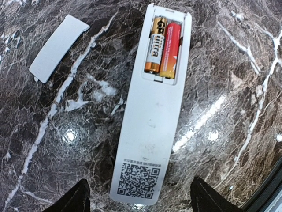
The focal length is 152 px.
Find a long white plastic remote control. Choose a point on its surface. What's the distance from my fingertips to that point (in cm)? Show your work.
Where the fingertips would meet: pixel (141, 186), depth ≈ 9.2 cm
Long white plastic remote control: pixel (152, 128), depth ≈ 9.4 cm
Forward = object depth - fingertip depth = 9.4 - 9.2 = 0.2 cm
Right of the fingertips ≈ 0.7 cm
Down from the fingertips ≈ -4.0 cm
Straight-line distance = √(forward² + right² + down²) = √(0.2² + 0.7² + (-4.0)²) = 4.1 cm
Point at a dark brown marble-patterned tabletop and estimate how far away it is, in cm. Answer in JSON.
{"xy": [229, 133], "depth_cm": 11.9}
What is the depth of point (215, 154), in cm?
11.8
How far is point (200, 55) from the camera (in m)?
0.118
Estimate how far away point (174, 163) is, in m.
0.117
